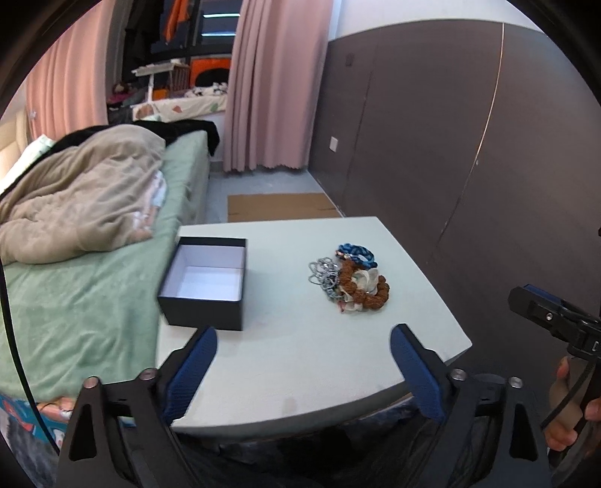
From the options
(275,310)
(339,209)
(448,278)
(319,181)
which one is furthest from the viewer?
(319,181)

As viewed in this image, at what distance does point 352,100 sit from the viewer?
112.0 centimetres

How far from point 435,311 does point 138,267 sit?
52.0cm

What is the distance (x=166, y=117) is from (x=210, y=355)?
191.9cm

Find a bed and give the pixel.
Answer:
[94, 293]

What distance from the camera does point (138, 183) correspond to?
1.576 feet

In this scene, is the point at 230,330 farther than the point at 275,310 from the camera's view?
No

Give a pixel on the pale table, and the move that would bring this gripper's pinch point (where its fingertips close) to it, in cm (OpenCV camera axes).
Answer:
(293, 356), offset (-1.0, 8.2, 13.6)

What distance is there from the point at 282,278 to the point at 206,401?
21.7 centimetres

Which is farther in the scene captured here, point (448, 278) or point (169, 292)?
point (448, 278)

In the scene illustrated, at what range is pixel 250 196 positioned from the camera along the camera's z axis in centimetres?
150.3

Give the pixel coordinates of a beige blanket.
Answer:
(76, 210)

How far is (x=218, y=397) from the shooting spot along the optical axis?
0.21m

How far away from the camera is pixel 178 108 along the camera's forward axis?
1.30m

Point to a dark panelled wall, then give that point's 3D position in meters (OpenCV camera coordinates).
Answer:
(470, 150), at (0.537, -0.353, 0.532)

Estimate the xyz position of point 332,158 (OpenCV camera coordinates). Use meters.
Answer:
(0.208, -0.706, 1.478)

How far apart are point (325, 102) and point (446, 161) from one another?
3.970 ft

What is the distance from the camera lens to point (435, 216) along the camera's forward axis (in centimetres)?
74.1

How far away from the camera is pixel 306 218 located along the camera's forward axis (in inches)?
53.64

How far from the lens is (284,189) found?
5.348 ft

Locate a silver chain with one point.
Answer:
(318, 273)

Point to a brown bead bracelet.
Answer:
(381, 288)

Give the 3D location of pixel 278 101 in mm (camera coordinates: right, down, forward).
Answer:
(-174, -1178, 1421)
